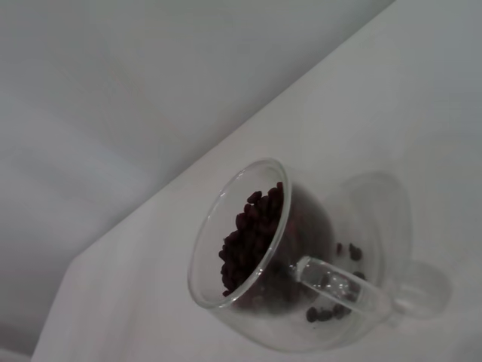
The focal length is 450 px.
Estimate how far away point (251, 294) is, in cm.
21.1
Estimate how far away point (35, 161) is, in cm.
61.8
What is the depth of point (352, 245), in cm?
26.5
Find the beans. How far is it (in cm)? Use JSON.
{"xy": [253, 234], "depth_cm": 25.9}
